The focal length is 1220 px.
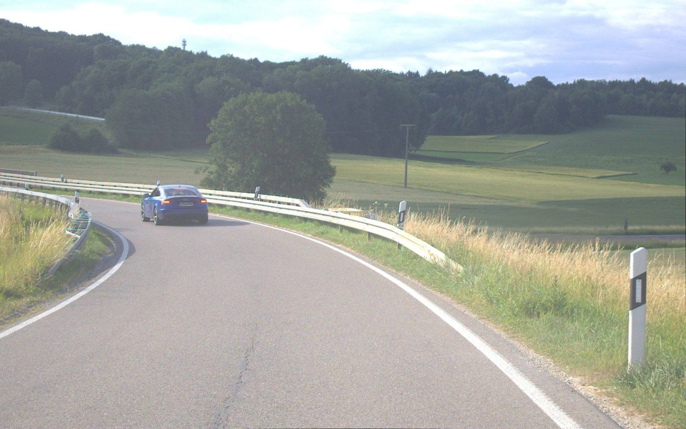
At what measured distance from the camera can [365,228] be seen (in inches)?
1312

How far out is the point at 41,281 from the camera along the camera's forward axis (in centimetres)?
1851

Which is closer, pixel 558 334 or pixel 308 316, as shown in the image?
pixel 558 334

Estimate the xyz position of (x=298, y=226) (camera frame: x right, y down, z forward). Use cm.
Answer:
(-134, 52, 3867)

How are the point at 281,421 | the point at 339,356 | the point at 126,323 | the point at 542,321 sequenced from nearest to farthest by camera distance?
the point at 281,421 < the point at 339,356 < the point at 542,321 < the point at 126,323

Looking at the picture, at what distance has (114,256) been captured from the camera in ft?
88.0

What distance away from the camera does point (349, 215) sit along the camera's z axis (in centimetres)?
3348

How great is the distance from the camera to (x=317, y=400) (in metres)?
8.83

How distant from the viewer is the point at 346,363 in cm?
1066

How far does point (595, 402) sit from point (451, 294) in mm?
8544

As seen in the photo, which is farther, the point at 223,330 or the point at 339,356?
the point at 223,330

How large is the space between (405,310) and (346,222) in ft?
67.5

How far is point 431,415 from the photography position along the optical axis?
8.24 meters

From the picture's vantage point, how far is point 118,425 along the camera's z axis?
314 inches

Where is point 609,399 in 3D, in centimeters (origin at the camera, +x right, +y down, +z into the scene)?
(194, 136, 885)

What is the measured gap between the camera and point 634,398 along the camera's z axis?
873 cm

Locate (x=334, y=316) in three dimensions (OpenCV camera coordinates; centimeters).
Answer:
(-8, 127, 1470)

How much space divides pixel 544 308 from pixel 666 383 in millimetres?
4800

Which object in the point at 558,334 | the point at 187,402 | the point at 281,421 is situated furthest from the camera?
the point at 558,334

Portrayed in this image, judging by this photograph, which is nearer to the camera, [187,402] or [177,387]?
[187,402]

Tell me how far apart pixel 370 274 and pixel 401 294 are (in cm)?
355

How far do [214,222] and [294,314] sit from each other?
27.2 metres

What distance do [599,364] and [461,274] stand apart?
8.55 meters
